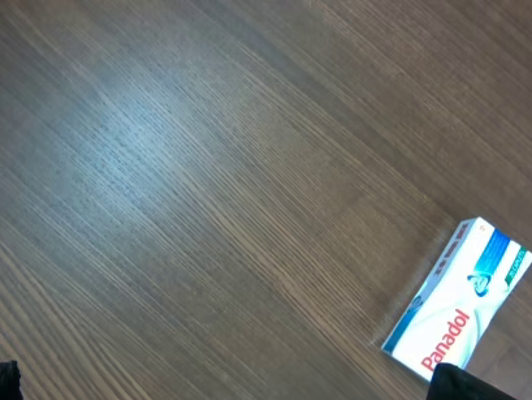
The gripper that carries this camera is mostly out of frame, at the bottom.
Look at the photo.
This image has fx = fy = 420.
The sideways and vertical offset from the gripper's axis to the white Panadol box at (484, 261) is 18 cm to the right and 8 cm down.
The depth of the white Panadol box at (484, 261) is 30 cm.
